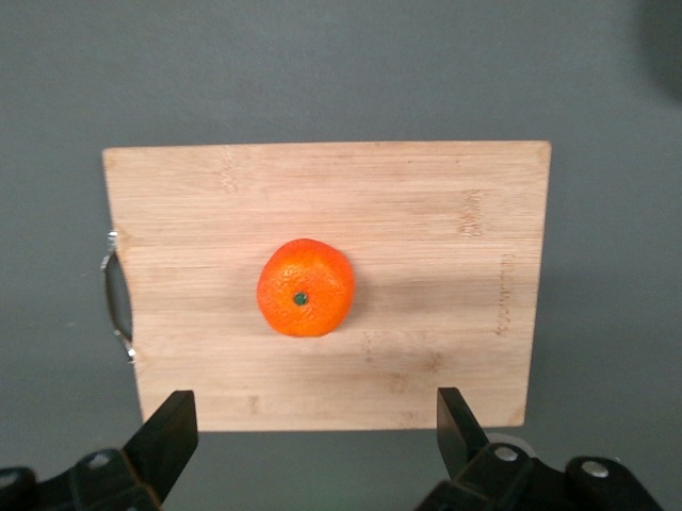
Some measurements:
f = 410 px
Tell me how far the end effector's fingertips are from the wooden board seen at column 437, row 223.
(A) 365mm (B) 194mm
B
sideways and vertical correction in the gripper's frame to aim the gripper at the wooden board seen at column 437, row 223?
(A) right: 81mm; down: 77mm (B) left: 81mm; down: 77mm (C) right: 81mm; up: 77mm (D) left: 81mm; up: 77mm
C
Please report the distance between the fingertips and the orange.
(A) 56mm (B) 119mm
B
